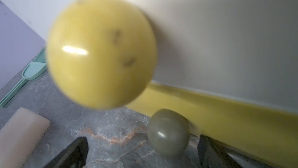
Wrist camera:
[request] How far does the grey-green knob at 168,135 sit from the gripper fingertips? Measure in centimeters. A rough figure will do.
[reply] About 3 centimeters from the grey-green knob at 168,135.
